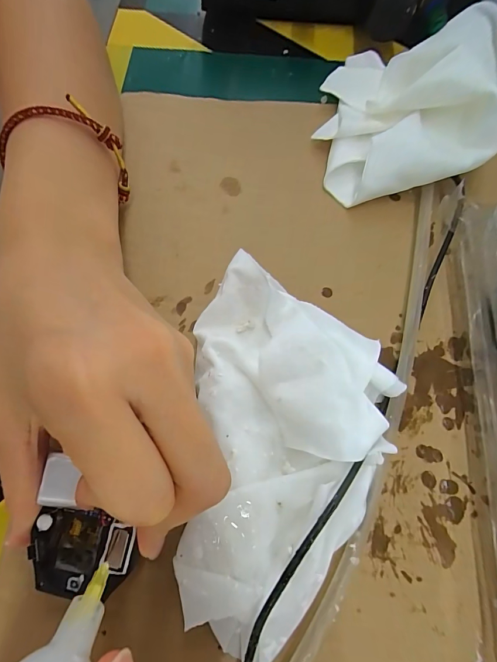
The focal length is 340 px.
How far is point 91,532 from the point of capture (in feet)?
0.398

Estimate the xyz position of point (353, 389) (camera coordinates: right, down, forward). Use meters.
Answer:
(0.040, 0.024, 0.133)

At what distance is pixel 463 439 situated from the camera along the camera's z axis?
0.517 feet

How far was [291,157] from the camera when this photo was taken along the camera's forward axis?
21.3cm

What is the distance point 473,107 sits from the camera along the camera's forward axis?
0.184m

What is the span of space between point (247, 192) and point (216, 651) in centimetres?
22.0

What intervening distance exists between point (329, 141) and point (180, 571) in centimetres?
23.1

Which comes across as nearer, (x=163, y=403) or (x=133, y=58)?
(x=163, y=403)

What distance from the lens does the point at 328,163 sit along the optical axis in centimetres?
20.6

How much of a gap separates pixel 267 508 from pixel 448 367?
0.112 meters

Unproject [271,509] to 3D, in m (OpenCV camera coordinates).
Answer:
(0.009, 0.069, 0.124)

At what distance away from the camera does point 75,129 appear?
0.515 ft

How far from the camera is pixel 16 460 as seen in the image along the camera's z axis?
0.109 meters

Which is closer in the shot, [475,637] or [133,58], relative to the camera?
[475,637]

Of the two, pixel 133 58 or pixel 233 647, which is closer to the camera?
pixel 233 647

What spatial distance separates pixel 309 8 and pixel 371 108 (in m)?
0.111

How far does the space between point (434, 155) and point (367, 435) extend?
0.509ft

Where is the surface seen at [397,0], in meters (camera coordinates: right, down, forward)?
(0.088, -0.195, 0.226)

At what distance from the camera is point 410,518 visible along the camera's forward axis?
144 mm

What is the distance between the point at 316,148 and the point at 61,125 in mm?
139

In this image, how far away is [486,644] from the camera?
0.129 meters

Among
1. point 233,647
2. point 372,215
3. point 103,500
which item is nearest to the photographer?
point 103,500

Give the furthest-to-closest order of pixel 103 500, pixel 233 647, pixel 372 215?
pixel 372 215
pixel 233 647
pixel 103 500
